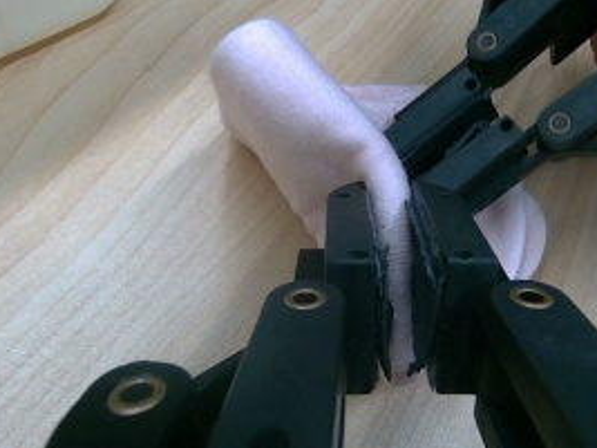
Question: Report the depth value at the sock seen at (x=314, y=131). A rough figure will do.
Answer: Somewhere near 4 in.

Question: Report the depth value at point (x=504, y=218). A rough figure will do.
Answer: Somewhere near 5 in.

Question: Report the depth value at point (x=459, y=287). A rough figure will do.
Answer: Somewhere near 3 in.

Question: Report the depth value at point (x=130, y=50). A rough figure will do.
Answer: Somewhere near 7 in.

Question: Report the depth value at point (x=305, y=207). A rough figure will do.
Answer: Somewhere near 5 in.

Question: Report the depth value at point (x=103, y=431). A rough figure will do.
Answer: Somewhere near 2 in.

